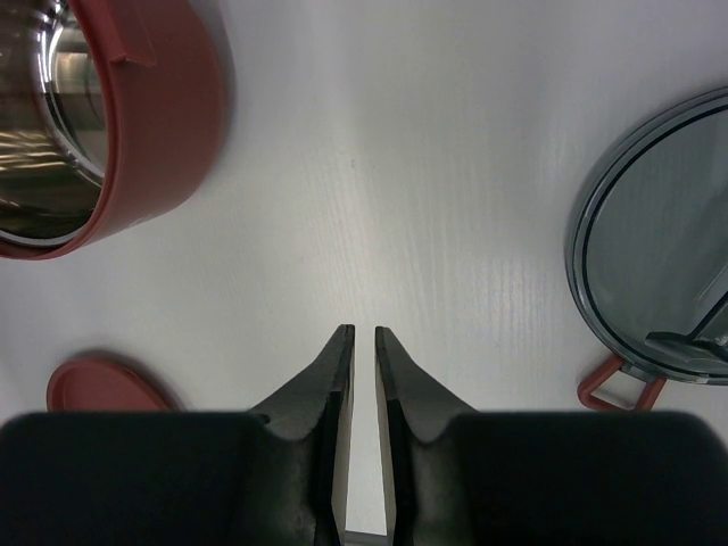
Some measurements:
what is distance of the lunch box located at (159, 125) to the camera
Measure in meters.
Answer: 0.190
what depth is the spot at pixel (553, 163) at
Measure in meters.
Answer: 0.218
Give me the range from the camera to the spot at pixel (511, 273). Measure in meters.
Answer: 0.243
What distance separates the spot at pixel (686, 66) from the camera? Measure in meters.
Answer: 0.190
